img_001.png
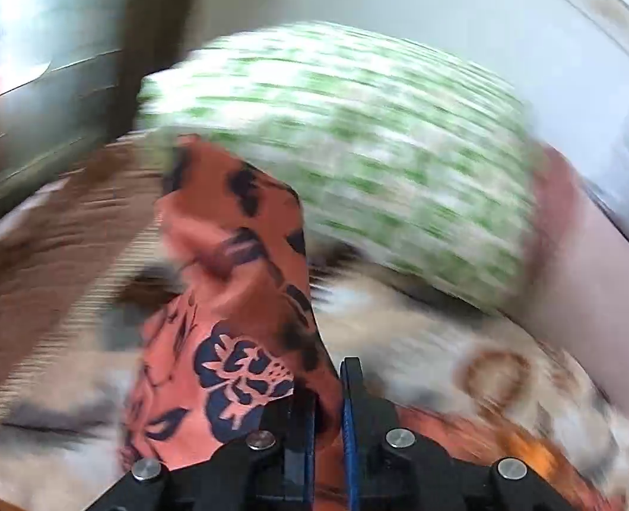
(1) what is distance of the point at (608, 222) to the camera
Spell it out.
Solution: fifty-two centimetres
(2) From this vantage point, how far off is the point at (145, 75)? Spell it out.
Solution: seventy-five centimetres
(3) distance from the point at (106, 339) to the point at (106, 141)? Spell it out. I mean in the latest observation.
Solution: seventy-two centimetres
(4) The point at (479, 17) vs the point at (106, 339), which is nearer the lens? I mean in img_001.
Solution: the point at (106, 339)
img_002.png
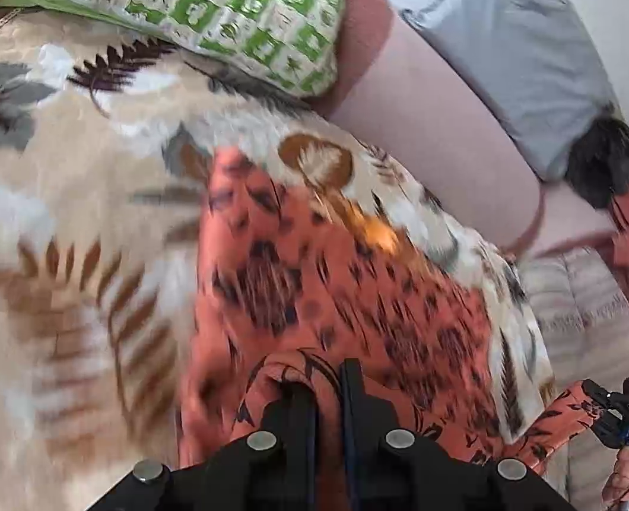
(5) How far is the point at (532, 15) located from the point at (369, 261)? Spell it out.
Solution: seventy centimetres
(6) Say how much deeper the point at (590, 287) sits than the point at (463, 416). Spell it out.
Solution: forty-three centimetres
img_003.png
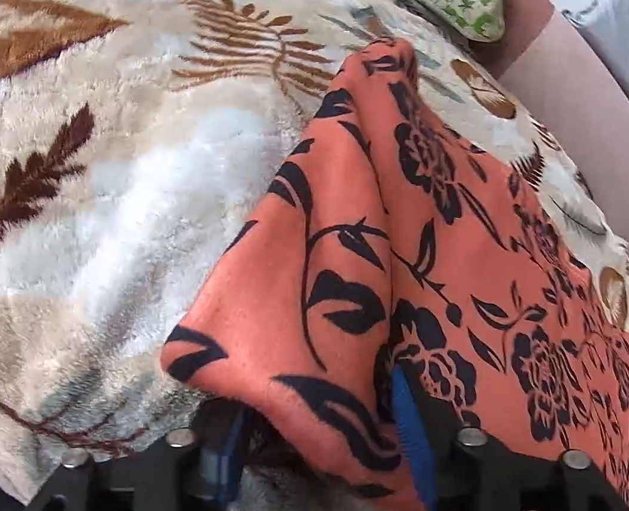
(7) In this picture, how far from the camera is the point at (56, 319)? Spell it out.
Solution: ten centimetres
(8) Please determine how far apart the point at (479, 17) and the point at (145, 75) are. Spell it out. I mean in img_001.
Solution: seventy-seven centimetres
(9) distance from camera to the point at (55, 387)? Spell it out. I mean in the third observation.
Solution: nine centimetres
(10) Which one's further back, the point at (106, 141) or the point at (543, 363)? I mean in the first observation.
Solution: the point at (106, 141)
